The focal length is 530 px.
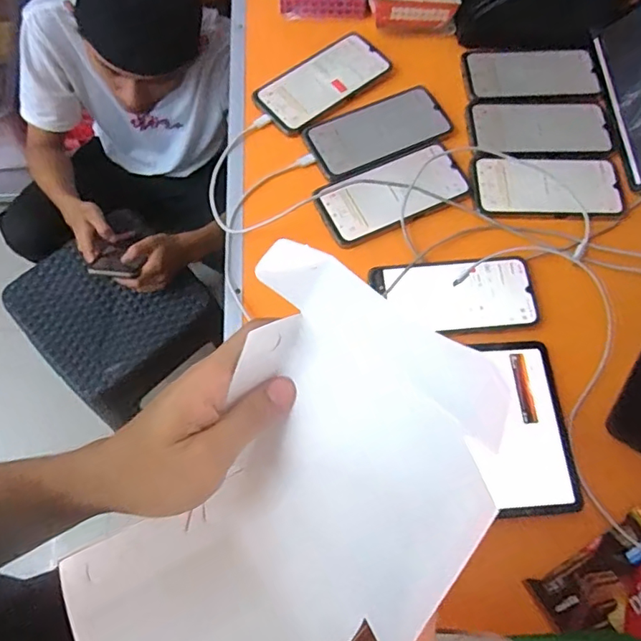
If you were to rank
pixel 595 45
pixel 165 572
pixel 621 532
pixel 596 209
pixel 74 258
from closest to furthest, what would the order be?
pixel 165 572 → pixel 621 532 → pixel 596 209 → pixel 595 45 → pixel 74 258

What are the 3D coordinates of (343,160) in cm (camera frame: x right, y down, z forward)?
(2.7, -18.4, 60.6)

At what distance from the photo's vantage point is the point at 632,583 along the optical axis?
439 millimetres

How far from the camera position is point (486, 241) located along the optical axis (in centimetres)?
57.5

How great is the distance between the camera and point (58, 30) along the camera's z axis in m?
0.899

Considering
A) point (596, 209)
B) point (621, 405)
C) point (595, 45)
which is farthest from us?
point (595, 45)

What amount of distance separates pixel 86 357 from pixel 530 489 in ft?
2.419

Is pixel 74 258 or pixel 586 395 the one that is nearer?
pixel 586 395

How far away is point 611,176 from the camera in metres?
0.598

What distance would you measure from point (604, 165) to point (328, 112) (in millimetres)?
324

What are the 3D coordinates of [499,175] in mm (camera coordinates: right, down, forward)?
(204, -166, 601)

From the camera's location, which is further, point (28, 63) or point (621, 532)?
point (28, 63)

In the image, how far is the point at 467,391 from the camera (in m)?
0.513

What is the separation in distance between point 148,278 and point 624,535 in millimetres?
735

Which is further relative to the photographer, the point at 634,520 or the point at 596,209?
the point at 596,209

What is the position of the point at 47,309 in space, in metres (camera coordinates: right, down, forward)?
(-0.476, -0.019, 0.918)

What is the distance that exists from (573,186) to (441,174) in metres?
0.150

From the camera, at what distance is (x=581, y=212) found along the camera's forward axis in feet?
1.906

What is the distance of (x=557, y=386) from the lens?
50.8 centimetres

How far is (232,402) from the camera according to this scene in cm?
27.9

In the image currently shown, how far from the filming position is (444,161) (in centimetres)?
59.8

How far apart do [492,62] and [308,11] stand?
0.806 feet

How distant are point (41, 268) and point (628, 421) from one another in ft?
3.026
